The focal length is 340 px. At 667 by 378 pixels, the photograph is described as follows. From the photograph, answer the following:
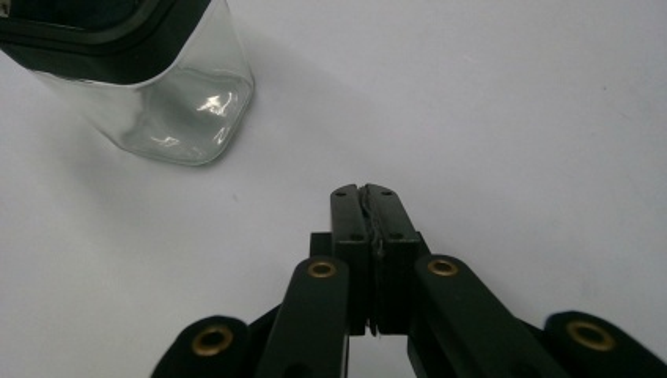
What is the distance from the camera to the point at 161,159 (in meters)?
0.190

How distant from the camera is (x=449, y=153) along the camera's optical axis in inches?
7.18

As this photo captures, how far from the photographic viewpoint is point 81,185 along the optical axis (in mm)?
187

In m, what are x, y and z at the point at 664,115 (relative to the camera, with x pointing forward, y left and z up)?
(0.186, -0.181, 0.040)

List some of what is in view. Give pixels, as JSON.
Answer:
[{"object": "jar", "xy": [158, 95]}]

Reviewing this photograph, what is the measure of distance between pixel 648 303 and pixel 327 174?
0.153m

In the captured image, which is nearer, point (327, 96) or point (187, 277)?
point (187, 277)

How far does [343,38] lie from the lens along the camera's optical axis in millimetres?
225

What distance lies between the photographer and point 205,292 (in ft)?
0.516

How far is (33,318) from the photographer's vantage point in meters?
0.156

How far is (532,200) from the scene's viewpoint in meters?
0.168

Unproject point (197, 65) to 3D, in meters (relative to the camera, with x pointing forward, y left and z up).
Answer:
(0.222, 0.088, 0.080)

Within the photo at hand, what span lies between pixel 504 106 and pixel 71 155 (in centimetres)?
25.1

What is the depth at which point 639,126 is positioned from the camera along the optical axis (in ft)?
0.603

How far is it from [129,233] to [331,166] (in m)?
0.108

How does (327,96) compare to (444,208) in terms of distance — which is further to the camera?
(327,96)

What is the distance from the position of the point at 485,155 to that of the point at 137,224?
185 mm

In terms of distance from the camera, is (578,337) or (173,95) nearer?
(578,337)
